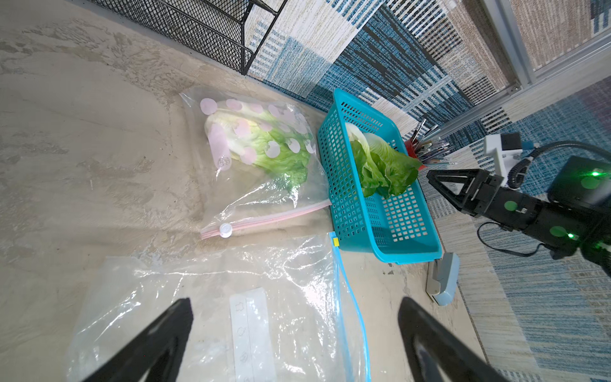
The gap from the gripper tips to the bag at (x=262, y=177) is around 25.1 cm.
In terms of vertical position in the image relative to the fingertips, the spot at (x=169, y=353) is further down.
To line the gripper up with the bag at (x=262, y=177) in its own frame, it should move 5.2 cm to the left and 5.2 cm down.
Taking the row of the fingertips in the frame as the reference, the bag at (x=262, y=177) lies above it.
